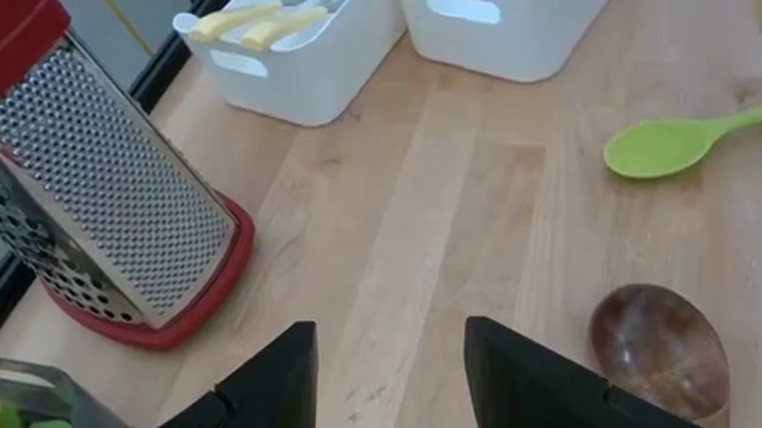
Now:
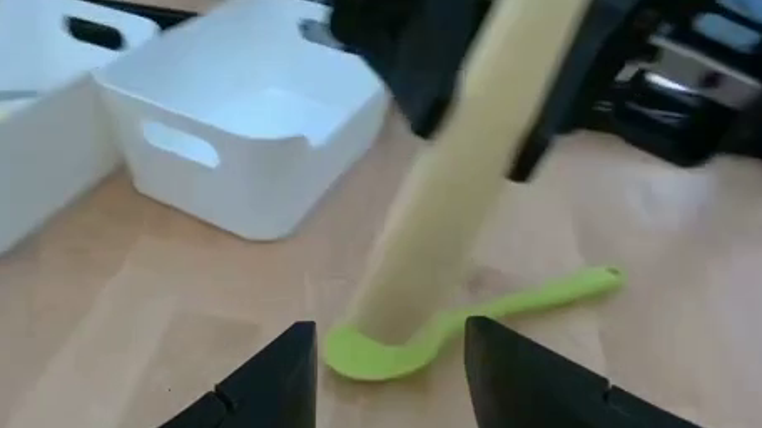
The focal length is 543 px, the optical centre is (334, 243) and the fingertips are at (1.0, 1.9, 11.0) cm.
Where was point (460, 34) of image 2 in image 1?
out of view
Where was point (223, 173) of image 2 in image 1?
[501, 27]
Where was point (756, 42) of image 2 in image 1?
out of view
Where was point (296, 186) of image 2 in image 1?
[564, 28]
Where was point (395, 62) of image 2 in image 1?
out of view
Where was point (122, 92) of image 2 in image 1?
out of view
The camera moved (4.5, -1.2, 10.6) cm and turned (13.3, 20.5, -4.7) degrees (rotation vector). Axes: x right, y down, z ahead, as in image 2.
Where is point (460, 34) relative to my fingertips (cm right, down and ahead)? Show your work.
Same point in image 1: out of view, so can't triangulate
Estimated depth ≈ 10.2 cm
Right of the camera = (x − centre x) × depth ÷ focal length = (460 − 334) × 10.2 ÷ 543 = 2.4 cm
Down from the camera = (y − centre y) × depth ÷ focal length = (34 − 243) × 10.2 ÷ 543 = -3.9 cm
Offset = (right, down, depth) − fingertips = (2.4, -3.9, 10.2) − (1.0, 1.9, 11.0) = (1.4, -5.8, -0.8) cm
If I closed now, would that point be between the fingertips? no
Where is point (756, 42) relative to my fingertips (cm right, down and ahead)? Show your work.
Same point in image 1: out of view, so can't triangulate
Estimated depth ≈ 15.5 cm
Right of the camera ≈ 12.2 cm
Down from the camera ≈ -5.8 cm
Offset = (right, down, depth) − fingertips = (12.2, -5.8, 15.5) − (1.0, 1.9, 11.0) = (11.2, -7.7, 4.5) cm
If I closed now, would that point be between the fingertips? no
